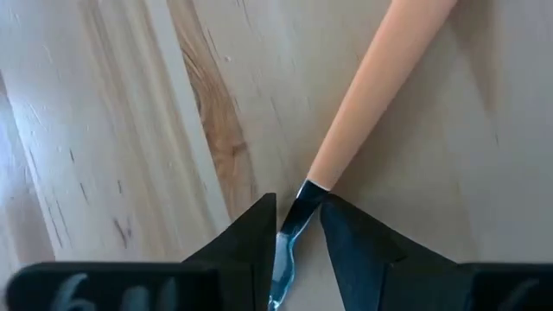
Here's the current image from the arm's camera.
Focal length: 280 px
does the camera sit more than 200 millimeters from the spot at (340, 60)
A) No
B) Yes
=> A)
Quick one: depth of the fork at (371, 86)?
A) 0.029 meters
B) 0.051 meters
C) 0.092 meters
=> C)
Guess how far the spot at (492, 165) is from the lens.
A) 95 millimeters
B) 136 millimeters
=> A)
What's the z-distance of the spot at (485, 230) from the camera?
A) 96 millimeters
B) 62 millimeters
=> A)
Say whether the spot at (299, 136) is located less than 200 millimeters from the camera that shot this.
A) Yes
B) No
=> A)
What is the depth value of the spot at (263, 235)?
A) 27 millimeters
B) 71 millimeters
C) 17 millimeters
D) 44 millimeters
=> B)
